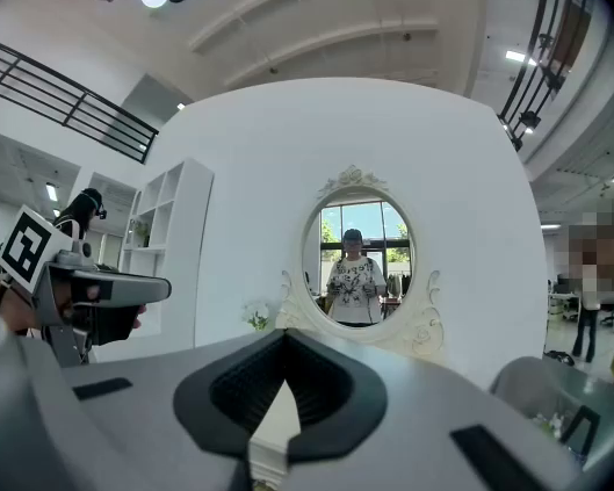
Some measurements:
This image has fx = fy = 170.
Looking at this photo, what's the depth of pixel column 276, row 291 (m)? 0.749
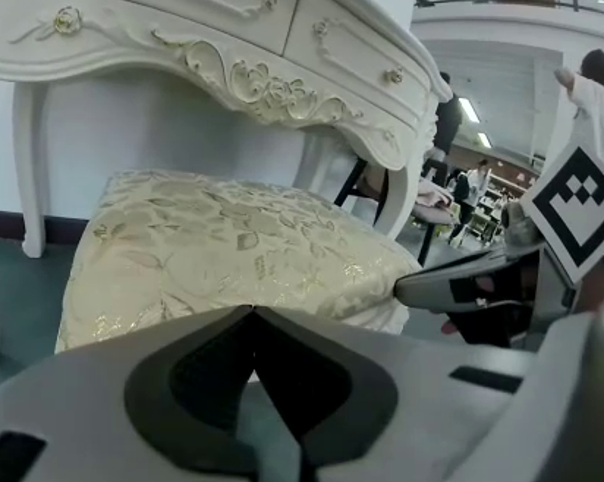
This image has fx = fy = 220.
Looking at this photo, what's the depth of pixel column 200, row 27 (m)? 0.154
